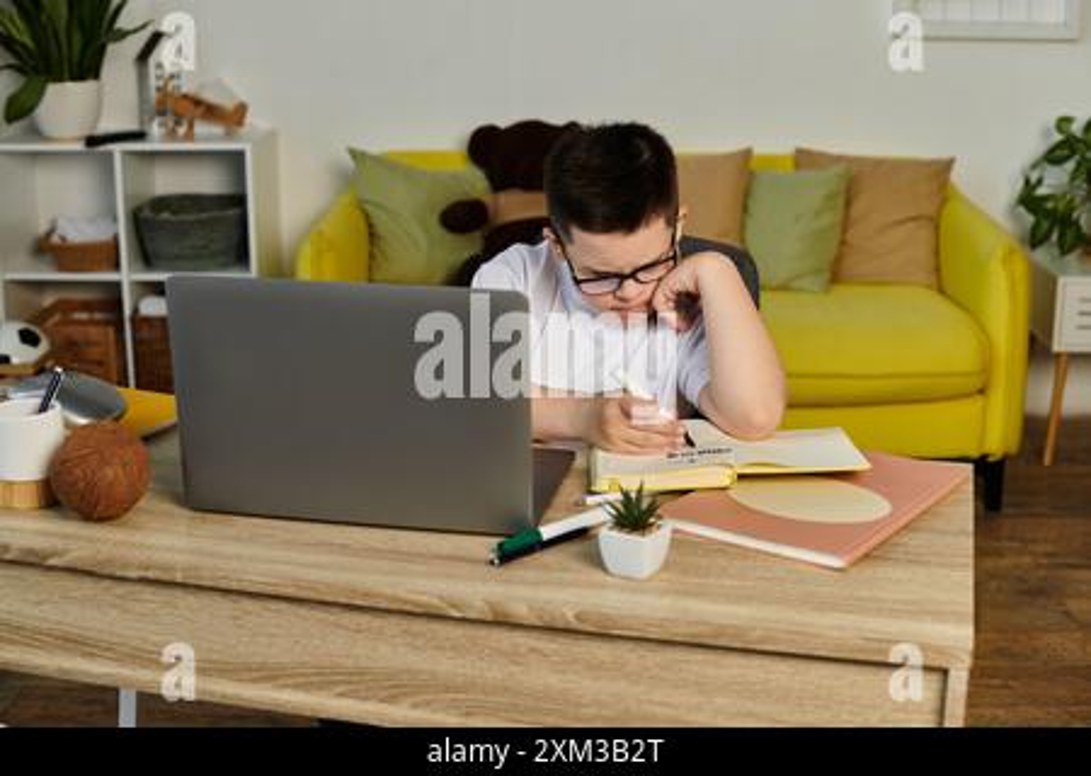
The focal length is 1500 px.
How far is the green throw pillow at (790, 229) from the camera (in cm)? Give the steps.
Endpoints: (797, 168), (797, 291)
Actual span: about 32.7 cm
Apparent span = 291 - 168 = 123 px
Distance from the camera = focal length * actual span / apparent span = 1500 * 32.7 / 123 = 398.8 cm
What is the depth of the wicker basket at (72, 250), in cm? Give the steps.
Endpoints: (38, 250), (118, 255)
Actual span: about 22.9 cm
Apparent span = sqrt((118 - 38)^2 + (255 - 250)^2) = 80 px
Distance from the camera = focal length * actual span / apparent span = 1500 * 22.9 / 80 = 429.4 cm
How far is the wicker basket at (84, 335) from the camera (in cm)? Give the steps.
Endpoints: (32, 319), (121, 319)
Actual span: about 24.9 cm
Apparent span = 121 - 32 = 89 px
Distance from the camera = focal length * actual span / apparent span = 1500 * 24.9 / 89 = 419.7 cm
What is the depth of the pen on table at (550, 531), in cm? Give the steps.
Endpoints: (490, 557), (609, 509)
Actual span: about 13.0 cm
Apparent span = sqrt((609 - 490)^2 + (557 - 509)^2) = 128 px
Distance from the camera = focal length * actual span / apparent span = 1500 * 13.0 / 128 = 152.3 cm
